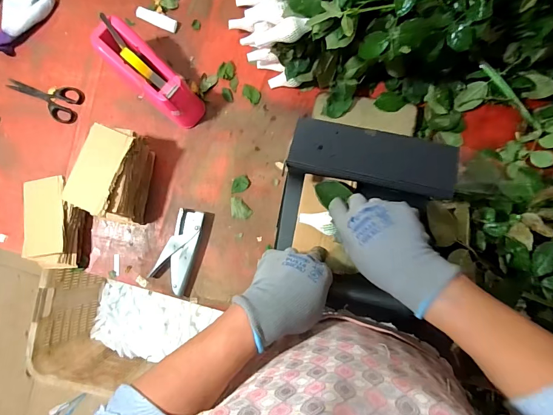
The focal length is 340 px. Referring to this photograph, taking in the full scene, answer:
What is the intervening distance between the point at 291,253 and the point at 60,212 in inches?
17.07

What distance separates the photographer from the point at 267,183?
0.63m

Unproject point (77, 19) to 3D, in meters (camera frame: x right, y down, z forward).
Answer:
(-0.408, -0.385, 0.671)

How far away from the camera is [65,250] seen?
0.59 m

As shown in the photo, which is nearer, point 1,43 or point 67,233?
point 67,233

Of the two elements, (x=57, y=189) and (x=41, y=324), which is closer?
(x=57, y=189)

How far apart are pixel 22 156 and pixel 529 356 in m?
0.83

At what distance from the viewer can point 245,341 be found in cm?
34.4

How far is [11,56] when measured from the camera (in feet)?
2.16

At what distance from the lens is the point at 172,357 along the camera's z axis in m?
0.35

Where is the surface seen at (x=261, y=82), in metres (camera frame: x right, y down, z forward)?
(-0.030, -0.234, 0.644)

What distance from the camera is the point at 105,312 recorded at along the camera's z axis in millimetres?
1337

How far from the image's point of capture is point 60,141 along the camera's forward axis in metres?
0.65

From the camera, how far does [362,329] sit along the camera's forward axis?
41.5 centimetres

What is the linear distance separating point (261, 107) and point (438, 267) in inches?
16.48

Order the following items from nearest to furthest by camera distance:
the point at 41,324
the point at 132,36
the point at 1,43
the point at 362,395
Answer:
1. the point at 362,395
2. the point at 132,36
3. the point at 1,43
4. the point at 41,324

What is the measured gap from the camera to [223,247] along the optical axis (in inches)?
24.27

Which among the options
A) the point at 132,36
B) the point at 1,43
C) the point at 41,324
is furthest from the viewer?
the point at 41,324

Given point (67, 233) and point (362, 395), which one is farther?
point (67, 233)

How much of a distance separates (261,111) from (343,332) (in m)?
0.42

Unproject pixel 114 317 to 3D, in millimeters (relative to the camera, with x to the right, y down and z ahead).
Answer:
(-653, 441, 1322)

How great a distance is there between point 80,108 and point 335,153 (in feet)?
1.71

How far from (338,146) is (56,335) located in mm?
1240
